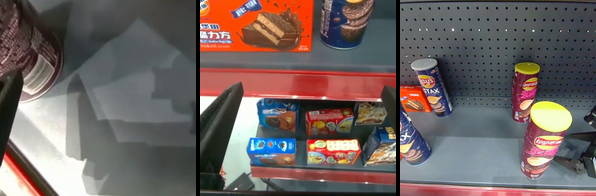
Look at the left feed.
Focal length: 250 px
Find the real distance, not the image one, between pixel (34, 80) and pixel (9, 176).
3.2 in
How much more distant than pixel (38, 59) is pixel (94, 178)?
1.2 in
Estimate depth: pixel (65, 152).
7.8 in
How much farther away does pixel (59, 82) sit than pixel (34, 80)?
1.4 in
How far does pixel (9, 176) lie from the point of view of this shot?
7.7 in
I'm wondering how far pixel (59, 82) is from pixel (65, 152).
2.3 in
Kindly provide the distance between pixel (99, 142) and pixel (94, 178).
1.0 in
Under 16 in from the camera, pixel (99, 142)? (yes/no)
yes
